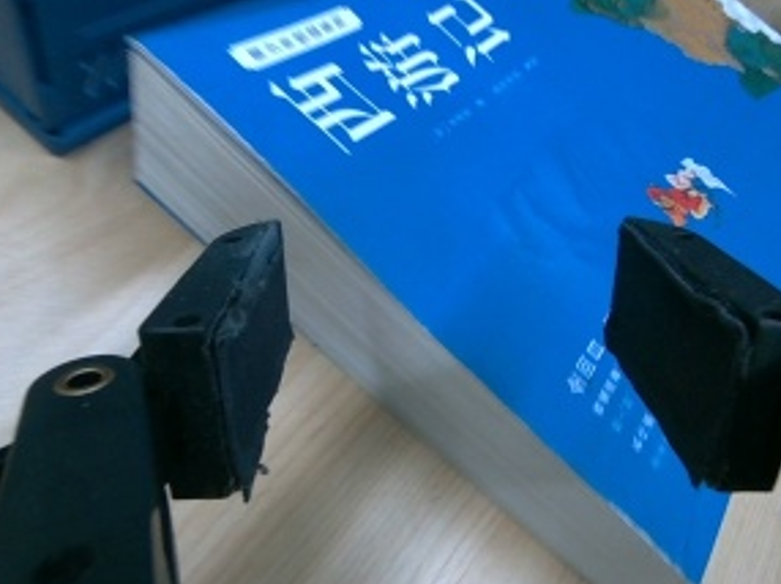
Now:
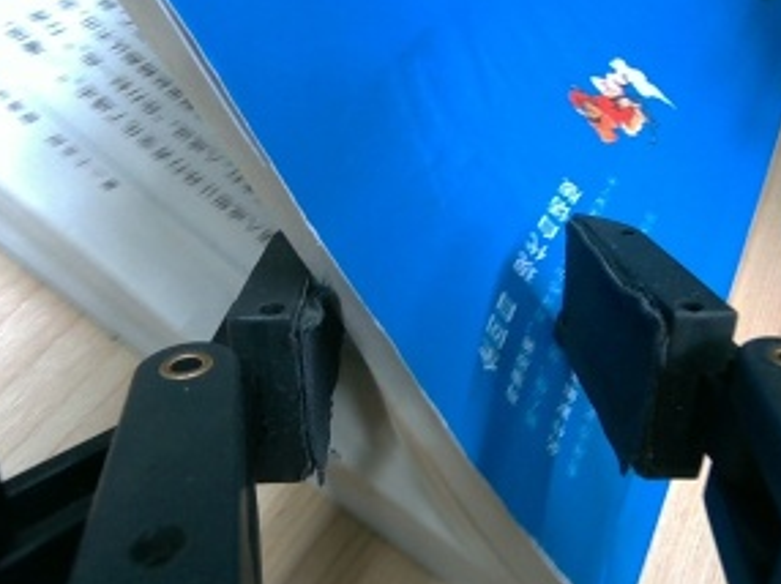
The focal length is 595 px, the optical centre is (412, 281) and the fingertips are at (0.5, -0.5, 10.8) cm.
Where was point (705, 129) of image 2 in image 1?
[764, 213]
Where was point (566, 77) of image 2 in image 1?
[644, 176]
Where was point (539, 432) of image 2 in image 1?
[624, 435]
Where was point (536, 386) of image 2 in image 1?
[622, 402]
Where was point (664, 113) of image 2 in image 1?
[726, 200]
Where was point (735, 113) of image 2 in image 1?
out of view
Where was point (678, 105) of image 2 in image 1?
[739, 193]
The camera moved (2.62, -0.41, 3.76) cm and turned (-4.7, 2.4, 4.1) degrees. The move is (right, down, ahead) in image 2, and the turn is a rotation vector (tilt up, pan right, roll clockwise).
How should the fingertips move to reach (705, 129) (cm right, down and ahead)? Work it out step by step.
In image 1: (764, 213)
Lens distortion: small
With the camera's turn undone = (764, 213) rotated by (4.7, -2.4, -4.1) degrees = (729, 141)
Disparity in x = 729 − 705 = 24 px
Pixels from centre = 729 − 412 = 317 px
Depth = (focal length × move right − pixels from centre × move ahead) / disparity = (595 × 2.62 − 317 × 3.76) / 24 = (1558.9 − 1191.92) / 24 = 366.98 / 24 = 15.3 cm
Right of the camera = (x − centre x) × depth / focal length = (705 − 412) × 15.3 / 595 = 7.5 cm
Down from the camera = (y − centre y) × depth / focal length = (129 − 281) × 15.3 / 595 = -3.9 cm
Offset = (right, down, depth) − fingertips = (7.5, -3.9, 15.3) − (0.5, -0.5, 10.8) = (7.0, -3.4, 4.5) cm
If I closed now, would that point be between the fingertips? no
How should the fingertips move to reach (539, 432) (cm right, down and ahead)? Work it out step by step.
In image 1: (624, 435)
Lens distortion: small
With the camera's turn undone = (624, 435) rotated by (4.7, -2.4, -4.1) degrees = (601, 368)
Disparity in y = 368 − 432 = -64 px
Pixels from centre = 368 − 281 = 87 px
Depth = (focal length × move down − pixels from centre × move ahead) / disparity = (595 × (-0.41) − 87 × 3.76) / (-64) = (-243.95 − 327.12) / (-64) = -571.07 / (-64) = 8.9 cm
Right of the camera = (x − centre x) × depth / focal length = (539 − 412) × 8.9 / 595 = 1.9 cm
Down from the camera = (y − centre y) × depth / focal length = (432 − 281) × 8.9 / 595 = 2.3 cm
Offset = (right, down, depth) − fingertips = (1.9, 2.3, 8.9) − (0.5, -0.5, 10.8) = (1.4, 2.8, -1.9) cm
If I closed now, would that point be between the fingertips? no
